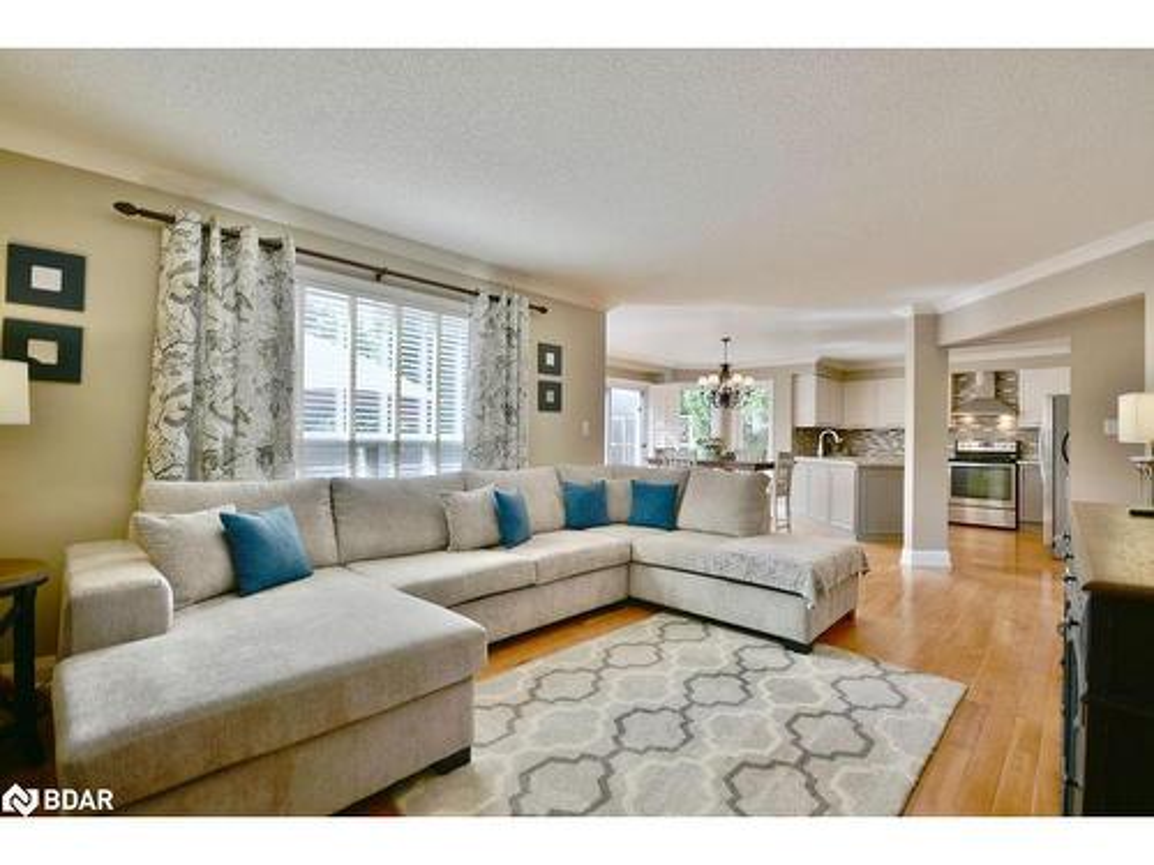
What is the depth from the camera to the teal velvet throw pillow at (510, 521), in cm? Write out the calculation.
Edges: (507, 489), (516, 546)
Actual size across the line of sight ≈ 35.3 cm
Apparent size = sqrt((516 - 507)^2 + (546 - 489)^2) = 58 px
Focal length ≈ 550 px
Depth = focal length * actual size / apparent size = 550 * 35.3 / 58 = 334.7 cm
